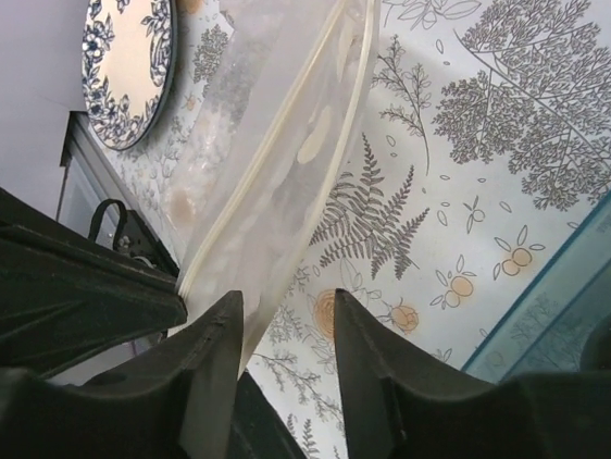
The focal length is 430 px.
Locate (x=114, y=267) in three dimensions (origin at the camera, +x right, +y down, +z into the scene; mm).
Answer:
(-67, 13, 148)

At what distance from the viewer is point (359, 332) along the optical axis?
101mm

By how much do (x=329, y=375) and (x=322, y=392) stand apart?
0.055 feet

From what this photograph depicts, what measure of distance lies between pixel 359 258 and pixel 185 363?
0.220 meters

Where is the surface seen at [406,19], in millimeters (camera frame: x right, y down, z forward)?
(61, -127, 264)

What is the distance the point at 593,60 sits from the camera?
20.2 centimetres

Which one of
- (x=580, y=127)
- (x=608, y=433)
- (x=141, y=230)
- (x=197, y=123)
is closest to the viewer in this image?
(x=608, y=433)

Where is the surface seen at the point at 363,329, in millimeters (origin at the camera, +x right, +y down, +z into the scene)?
(14, 24, 104)

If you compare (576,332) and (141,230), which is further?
(141,230)

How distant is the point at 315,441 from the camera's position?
0.327 metres

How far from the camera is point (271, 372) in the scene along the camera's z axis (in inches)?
14.12

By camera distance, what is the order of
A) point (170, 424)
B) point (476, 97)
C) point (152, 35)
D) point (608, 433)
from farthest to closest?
point (152, 35)
point (476, 97)
point (170, 424)
point (608, 433)

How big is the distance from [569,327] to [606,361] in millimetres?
58

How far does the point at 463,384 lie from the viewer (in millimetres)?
71

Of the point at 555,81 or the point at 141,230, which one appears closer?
the point at 555,81

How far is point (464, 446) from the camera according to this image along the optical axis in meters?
0.044

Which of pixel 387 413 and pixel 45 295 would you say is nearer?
pixel 387 413

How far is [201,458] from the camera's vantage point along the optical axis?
0.260 feet

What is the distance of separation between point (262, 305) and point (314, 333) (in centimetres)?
16.5

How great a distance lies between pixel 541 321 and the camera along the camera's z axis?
153mm

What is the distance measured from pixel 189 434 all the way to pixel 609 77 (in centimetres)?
22.8

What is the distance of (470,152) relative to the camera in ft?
0.792

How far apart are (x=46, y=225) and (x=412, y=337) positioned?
0.213 m
